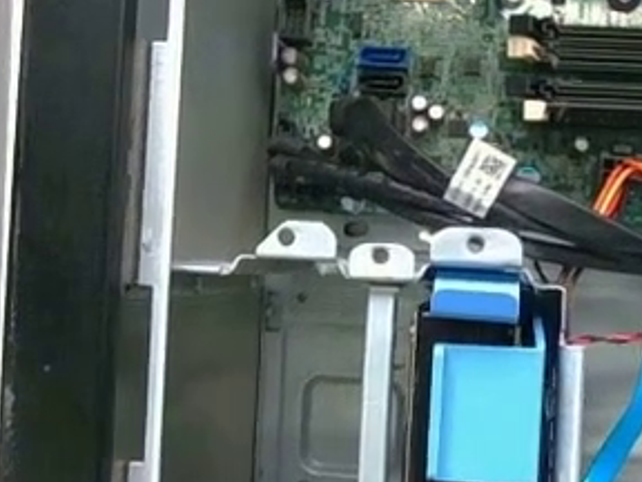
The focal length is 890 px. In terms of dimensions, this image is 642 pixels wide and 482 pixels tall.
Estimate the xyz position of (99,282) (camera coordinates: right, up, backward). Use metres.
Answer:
(-0.038, -0.007, -0.161)

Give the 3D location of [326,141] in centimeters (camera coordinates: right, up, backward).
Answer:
(0.3, 3.3, -30.3)

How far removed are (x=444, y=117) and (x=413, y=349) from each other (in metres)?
0.146

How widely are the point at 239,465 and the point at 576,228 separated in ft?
0.464

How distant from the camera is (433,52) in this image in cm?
30.8

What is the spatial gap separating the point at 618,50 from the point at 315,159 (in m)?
0.109

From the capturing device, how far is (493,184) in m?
0.234

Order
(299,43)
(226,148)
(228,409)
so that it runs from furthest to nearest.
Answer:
(299,43) > (228,409) > (226,148)

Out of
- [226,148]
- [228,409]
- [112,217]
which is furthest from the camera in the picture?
[228,409]

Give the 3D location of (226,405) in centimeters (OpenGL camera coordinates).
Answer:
(-2.9, -5.2, -28.7)

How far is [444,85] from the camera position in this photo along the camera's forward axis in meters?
0.307

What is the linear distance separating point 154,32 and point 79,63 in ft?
0.047

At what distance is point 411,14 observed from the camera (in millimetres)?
310

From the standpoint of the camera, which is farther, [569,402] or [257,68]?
[257,68]

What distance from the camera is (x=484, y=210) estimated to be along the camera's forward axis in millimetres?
239

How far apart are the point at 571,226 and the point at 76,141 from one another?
0.432 feet

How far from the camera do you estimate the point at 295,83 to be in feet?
1.025

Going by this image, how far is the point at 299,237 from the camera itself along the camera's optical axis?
17.0cm

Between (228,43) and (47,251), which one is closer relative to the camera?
(47,251)

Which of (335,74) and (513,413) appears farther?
(335,74)

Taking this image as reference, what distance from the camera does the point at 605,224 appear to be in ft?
0.759

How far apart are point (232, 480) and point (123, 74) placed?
172 millimetres

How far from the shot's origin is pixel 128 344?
6.48 inches
